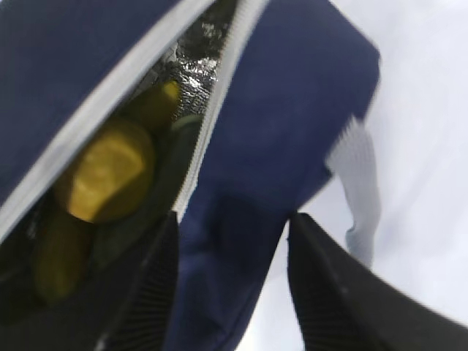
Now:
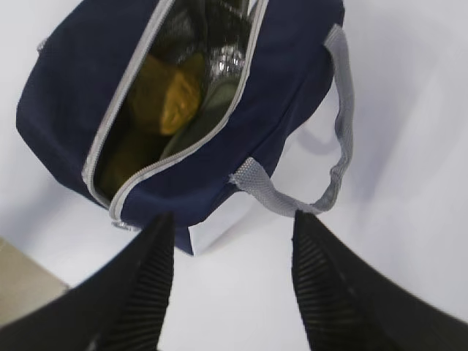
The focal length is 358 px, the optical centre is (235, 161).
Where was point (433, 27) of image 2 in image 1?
out of view
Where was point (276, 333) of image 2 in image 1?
out of view
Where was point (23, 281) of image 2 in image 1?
out of view
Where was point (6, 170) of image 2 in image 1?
out of view
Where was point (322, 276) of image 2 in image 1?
on the gripper
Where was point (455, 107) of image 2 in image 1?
out of view
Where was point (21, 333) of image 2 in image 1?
on the gripper
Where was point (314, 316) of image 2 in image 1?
on the gripper
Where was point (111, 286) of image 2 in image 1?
on the gripper
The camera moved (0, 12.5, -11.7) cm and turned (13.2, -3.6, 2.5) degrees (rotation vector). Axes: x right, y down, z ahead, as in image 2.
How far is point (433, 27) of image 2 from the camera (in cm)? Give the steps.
Same point in image 1: out of view, so can't triangulate
Estimated depth ≈ 47.0 cm
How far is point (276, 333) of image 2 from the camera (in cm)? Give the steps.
Same point in image 1: out of view, so can't triangulate
Estimated depth ≈ 37.3 cm
